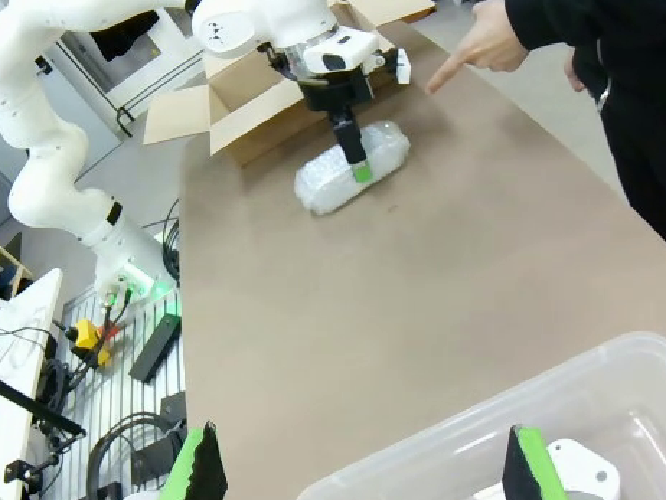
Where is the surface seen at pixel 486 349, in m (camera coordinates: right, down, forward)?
(0.155, 0.099, 0.504)

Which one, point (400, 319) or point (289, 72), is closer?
point (400, 319)

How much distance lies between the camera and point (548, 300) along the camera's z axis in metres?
0.51

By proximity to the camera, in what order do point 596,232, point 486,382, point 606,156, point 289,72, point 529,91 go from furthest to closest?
1. point 529,91
2. point 606,156
3. point 289,72
4. point 596,232
5. point 486,382

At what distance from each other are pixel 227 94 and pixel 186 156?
0.17 metres

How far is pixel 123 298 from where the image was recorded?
3.499 feet

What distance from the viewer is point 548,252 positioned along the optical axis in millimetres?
541

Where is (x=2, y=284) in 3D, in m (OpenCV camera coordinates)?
(-2.158, 0.190, 2.936)

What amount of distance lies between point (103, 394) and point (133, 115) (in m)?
3.43

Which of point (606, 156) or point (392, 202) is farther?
point (606, 156)

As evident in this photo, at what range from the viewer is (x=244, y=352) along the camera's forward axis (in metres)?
0.66

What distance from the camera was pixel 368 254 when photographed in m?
0.67

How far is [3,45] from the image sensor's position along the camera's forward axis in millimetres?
672

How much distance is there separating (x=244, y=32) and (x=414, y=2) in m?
0.43

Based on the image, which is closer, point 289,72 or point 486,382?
point 486,382

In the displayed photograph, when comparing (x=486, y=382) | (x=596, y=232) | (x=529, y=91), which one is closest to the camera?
(x=486, y=382)

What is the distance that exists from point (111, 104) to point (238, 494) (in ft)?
12.77

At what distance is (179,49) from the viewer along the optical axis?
3.68 meters

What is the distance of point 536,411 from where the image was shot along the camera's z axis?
0.36 meters

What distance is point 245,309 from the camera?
2.347 ft

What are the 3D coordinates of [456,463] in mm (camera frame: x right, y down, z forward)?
(102, 174, 396)

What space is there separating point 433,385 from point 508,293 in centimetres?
12.7

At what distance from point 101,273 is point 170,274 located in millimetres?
155
